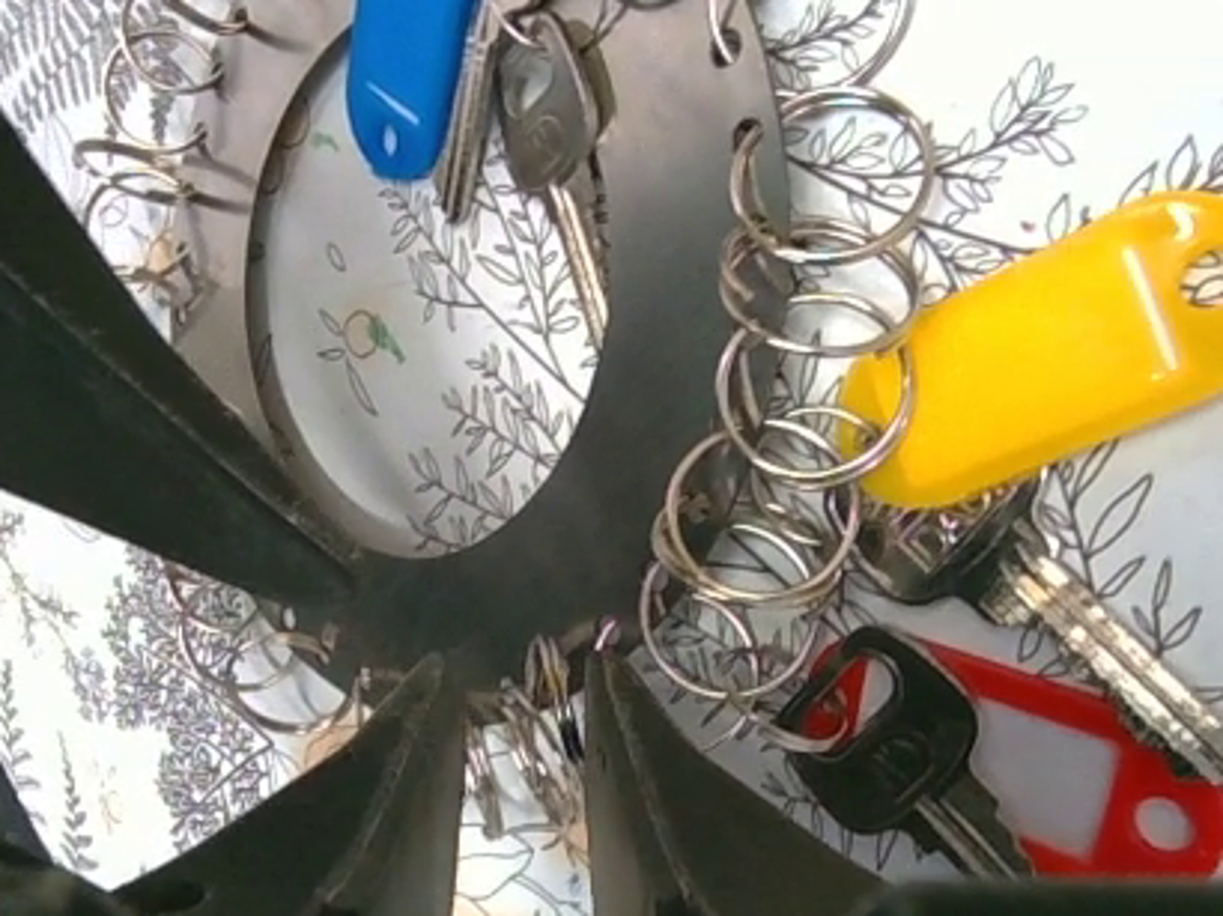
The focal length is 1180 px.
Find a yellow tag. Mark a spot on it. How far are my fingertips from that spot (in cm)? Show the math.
Where the fingertips would meet: at (521, 677), depth ~ 14.9 cm
Yellow tag: at (1072, 350), depth ~ 12.0 cm
Ahead = object depth - fingertip depth = 12.0 - 14.9 = -2.9 cm
Right of the fingertips ~ 5.7 cm
Down from the fingertips ~ -3.7 cm
Distance = sqrt(ahead**2 + right**2 + down**2) = sqrt((-2.9)**2 + 5.7**2 + (-3.7)**2) = 7.4 cm
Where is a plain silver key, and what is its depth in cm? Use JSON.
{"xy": [547, 93], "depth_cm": 16.3}
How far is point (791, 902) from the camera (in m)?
0.072
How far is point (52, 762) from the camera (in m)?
0.291
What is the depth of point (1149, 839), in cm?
12.5
